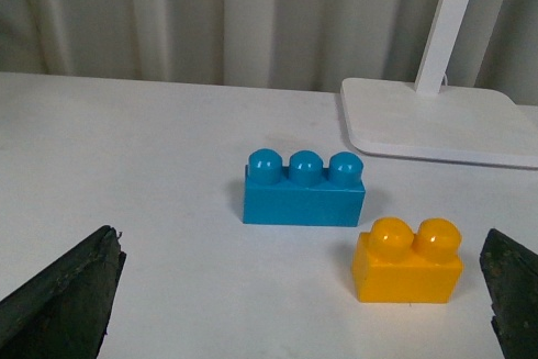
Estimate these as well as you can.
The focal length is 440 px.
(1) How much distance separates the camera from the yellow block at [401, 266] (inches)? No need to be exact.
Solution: ~11 inches
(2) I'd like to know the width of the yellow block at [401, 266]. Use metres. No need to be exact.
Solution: ~0.07 metres
